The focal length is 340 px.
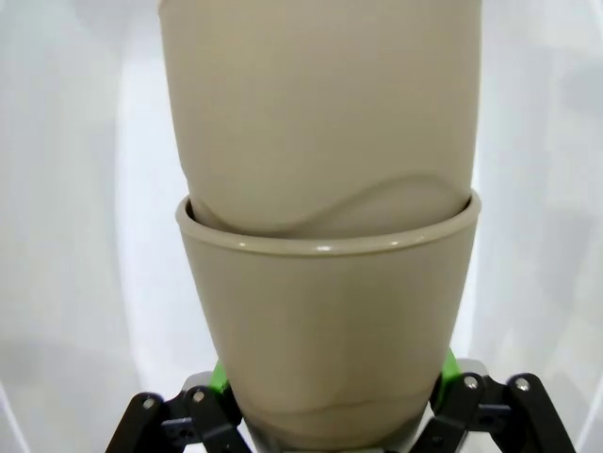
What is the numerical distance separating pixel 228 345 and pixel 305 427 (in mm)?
34

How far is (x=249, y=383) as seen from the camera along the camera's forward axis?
0.284 feet

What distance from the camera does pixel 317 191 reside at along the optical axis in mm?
61

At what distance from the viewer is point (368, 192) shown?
61 mm

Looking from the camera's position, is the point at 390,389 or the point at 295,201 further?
the point at 390,389

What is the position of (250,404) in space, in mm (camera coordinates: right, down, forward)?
(-16, 51, 92)

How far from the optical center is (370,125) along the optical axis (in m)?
0.056

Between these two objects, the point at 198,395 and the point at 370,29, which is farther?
the point at 198,395

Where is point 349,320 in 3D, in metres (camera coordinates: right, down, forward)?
(0.009, 0.018, 0.068)

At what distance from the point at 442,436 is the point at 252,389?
0.053 meters

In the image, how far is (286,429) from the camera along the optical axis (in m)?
0.091

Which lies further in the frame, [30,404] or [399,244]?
[30,404]

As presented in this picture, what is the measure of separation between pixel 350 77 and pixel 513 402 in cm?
9.6

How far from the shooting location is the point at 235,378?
0.090 metres

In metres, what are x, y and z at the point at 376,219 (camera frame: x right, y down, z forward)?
(0.014, -0.003, 0.064)

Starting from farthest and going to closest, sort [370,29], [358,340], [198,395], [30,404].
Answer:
[30,404] > [198,395] > [358,340] > [370,29]

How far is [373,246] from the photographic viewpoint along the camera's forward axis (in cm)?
6.1

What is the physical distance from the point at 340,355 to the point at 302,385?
0.047 ft

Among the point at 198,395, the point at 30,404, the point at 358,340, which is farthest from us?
the point at 30,404

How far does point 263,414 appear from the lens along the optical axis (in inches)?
3.60

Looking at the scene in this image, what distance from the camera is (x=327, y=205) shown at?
0.062 metres

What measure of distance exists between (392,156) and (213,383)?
89mm
